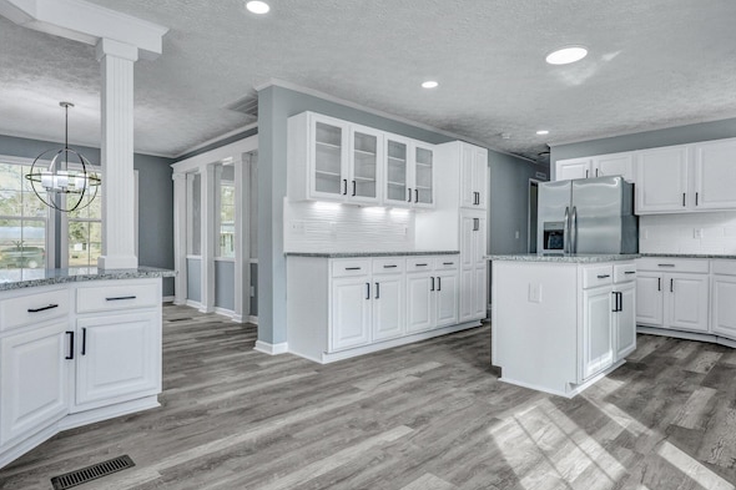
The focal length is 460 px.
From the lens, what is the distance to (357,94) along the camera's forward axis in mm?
4483

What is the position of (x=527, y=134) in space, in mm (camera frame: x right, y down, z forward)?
(2089, -1461, 6078)

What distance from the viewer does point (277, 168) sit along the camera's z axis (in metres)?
4.25

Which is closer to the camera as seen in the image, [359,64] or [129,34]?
[129,34]

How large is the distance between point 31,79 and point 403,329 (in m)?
4.12

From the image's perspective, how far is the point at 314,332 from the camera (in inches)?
156

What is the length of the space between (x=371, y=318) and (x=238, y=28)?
256 centimetres

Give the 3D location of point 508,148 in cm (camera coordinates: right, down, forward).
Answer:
(214, -147, 706)

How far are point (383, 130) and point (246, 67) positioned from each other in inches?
72.2

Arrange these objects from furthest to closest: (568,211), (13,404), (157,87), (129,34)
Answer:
(568,211)
(157,87)
(129,34)
(13,404)

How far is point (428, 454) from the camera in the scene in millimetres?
2219

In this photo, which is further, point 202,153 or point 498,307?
point 202,153

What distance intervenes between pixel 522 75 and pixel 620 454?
10.0 feet

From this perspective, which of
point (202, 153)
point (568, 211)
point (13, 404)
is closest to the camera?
point (13, 404)

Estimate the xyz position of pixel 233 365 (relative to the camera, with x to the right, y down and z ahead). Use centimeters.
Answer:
(-111, 100, 375)

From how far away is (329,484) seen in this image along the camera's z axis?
193cm

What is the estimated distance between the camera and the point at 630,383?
3.37 metres

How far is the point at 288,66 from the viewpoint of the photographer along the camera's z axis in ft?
12.4

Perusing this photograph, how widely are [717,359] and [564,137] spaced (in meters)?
3.29

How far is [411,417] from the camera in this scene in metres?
2.68

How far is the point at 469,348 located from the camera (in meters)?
4.41

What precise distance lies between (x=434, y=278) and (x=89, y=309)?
3245mm

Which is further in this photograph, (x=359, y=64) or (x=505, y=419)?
(x=359, y=64)
